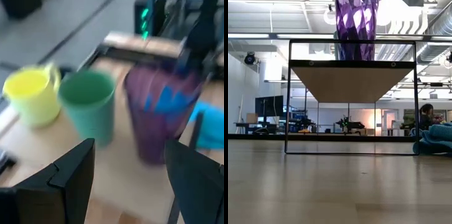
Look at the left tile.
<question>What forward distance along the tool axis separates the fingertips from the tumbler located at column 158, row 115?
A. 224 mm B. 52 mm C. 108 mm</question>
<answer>C.</answer>
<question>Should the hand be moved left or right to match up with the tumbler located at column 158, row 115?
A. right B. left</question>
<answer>A.</answer>
